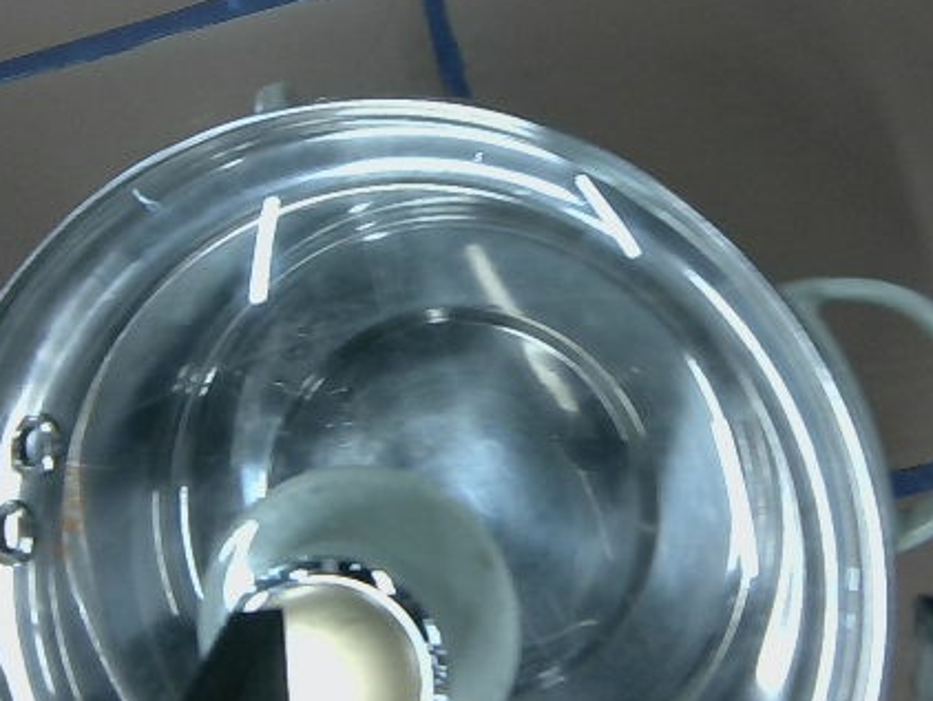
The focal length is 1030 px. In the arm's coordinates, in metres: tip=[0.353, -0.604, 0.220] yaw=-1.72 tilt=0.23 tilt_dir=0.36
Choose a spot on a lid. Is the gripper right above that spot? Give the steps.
Lid: pixel (449, 297)
Where the gripper would land: (619, 479)
Offset right in the image ≈ -0.052 m
Offset up in the image ≈ 0.060 m
Image right, in the arm's axes = (cos(yaw), sin(yaw)) = (cos(-1.72), sin(-1.72)) = (-0.149, -0.989)
Image up, in the arm's axes = (-sin(yaw), cos(yaw)) = (0.989, -0.149)
Move = offset right · image right + offset up · image up = -0.052 · (-0.149, -0.989) + 0.060 · (0.989, -0.149) = (0.067, 0.042) m
Goal = tip + move = (0.353, -0.604) + (0.067, 0.042) = (0.420, -0.562) m
Length of the move = √(0.067² + 0.042²) = 0.079 m
Lined up (within 0.02 m)? 0.079 ≥ 0.02, so no
